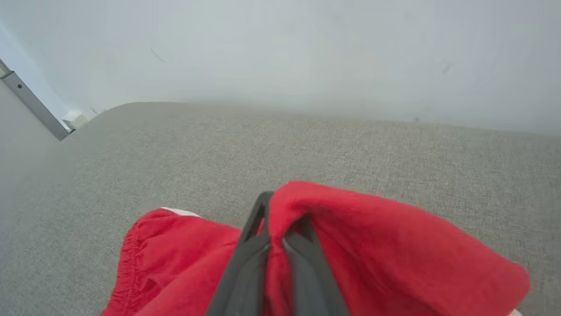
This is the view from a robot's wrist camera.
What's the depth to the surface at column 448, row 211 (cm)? 21.9 cm
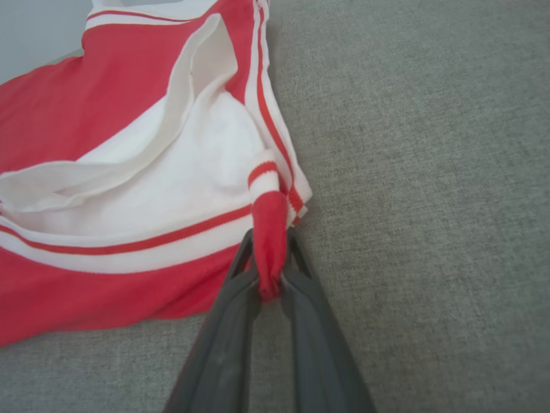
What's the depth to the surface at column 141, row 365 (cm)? 10.3 cm
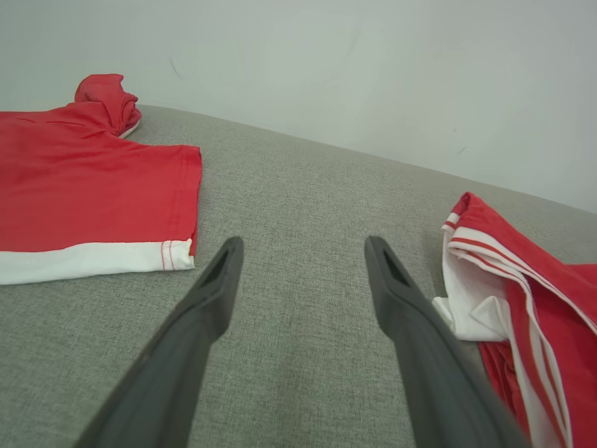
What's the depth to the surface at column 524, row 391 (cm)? 15.8 cm
